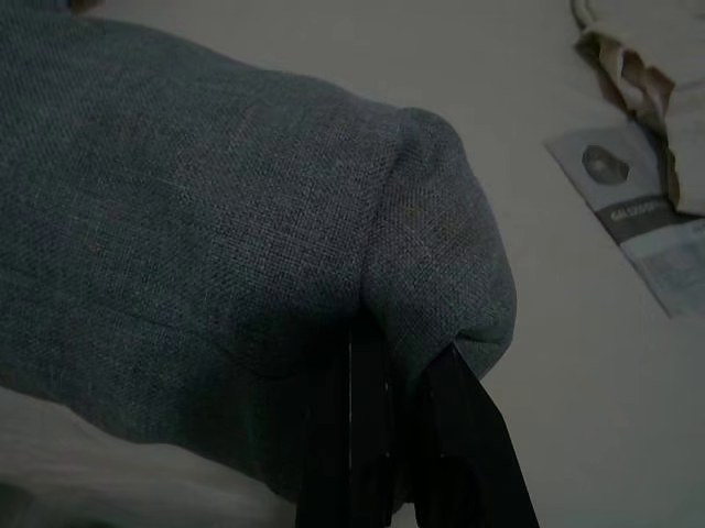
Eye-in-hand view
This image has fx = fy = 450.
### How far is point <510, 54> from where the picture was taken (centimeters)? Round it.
54 centimeters.

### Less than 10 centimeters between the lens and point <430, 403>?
Yes

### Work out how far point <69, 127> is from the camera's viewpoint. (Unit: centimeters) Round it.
Depth: 10 centimeters.

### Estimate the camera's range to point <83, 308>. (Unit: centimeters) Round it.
I'd say 10 centimeters.

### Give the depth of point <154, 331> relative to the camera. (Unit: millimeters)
About 96 millimeters from the camera.

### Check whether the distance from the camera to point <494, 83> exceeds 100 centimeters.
No

